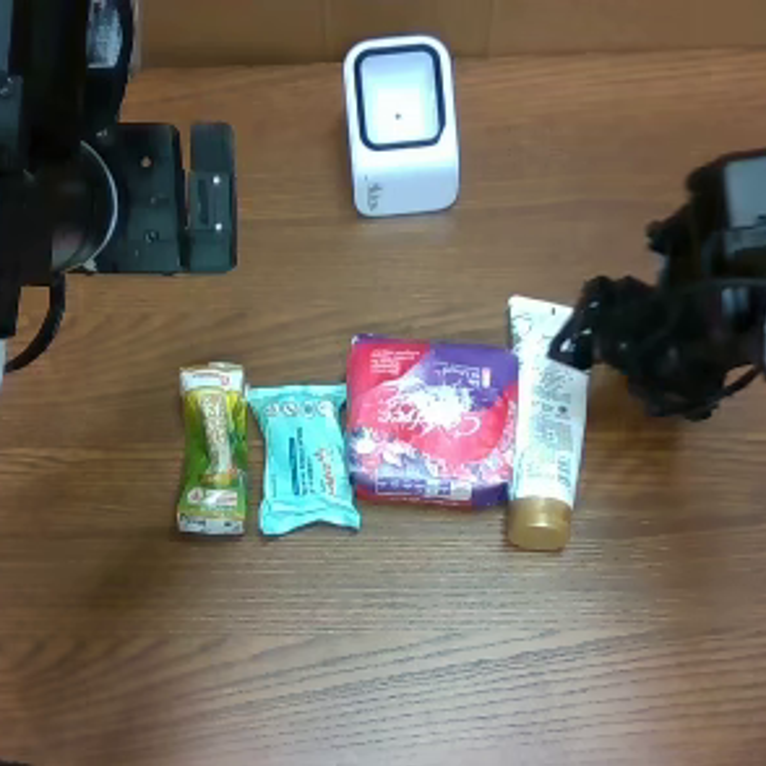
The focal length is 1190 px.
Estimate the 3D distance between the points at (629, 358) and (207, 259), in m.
0.370
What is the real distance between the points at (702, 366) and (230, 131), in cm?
38.3
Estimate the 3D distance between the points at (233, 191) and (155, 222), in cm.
4.1
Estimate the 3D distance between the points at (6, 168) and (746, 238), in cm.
48.7
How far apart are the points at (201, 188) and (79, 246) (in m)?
0.084
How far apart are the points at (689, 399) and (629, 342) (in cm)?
6.3
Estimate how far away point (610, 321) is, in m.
0.814
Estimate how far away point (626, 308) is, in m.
0.819
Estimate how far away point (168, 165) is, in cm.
52.6
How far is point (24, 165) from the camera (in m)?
0.397
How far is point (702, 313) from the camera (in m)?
0.759
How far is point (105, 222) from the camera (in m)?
0.503
